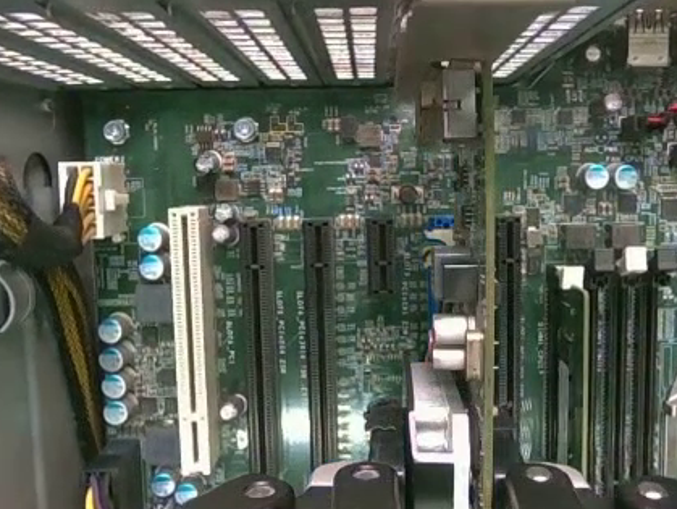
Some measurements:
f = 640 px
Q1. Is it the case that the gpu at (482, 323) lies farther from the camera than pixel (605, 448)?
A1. No

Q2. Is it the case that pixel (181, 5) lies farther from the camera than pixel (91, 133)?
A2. No

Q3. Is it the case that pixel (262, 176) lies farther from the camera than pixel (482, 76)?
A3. Yes

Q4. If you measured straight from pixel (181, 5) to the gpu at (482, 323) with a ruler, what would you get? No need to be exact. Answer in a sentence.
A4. The vector from pixel (181, 5) to the gpu at (482, 323) has a length of 85 millimeters.

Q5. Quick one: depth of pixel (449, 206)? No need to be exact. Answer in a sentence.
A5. From the lens, pixel (449, 206) is about 209 millimeters away.

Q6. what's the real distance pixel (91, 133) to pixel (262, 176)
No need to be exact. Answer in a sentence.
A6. The 3D distance between pixel (91, 133) and pixel (262, 176) comes to 57 millimeters.

